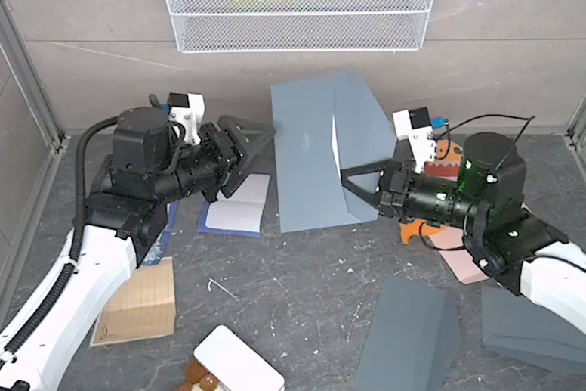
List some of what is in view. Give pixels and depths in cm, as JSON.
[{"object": "grey envelope gold rose", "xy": [410, 342], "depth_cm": 91.9}, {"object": "white rectangular box", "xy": [243, 372], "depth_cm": 84.2}, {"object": "white wire mesh basket", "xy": [248, 0], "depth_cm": 91.2}]
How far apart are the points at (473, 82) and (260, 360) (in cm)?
73.6
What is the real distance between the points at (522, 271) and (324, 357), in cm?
42.6
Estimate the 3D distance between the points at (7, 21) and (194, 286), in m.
0.604
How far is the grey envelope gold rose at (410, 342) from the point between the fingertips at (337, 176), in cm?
35.5
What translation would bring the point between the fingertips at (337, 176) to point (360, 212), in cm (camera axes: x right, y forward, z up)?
2.7, -2.6, -4.6
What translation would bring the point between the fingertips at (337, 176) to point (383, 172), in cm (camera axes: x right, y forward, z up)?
5.6, -3.8, 0.6
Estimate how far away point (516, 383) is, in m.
0.885
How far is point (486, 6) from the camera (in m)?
1.036
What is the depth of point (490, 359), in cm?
90.7
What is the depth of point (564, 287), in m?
0.545
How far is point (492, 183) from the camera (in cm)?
60.1
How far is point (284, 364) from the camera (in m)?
0.900
